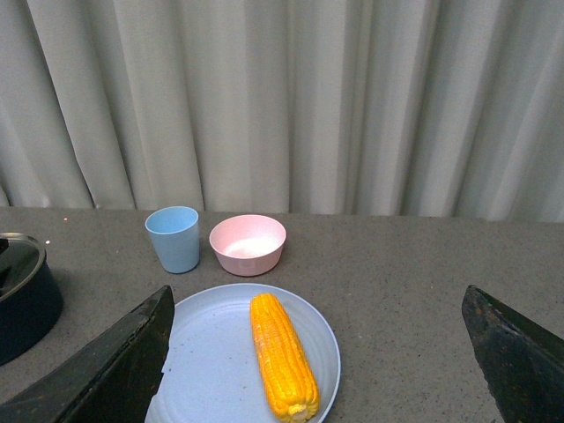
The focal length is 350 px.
Report fingertip-to-corn located at (288, 381) range. Report lengths in cm. Tell me briefly. About 26.5 centimetres straight-line.
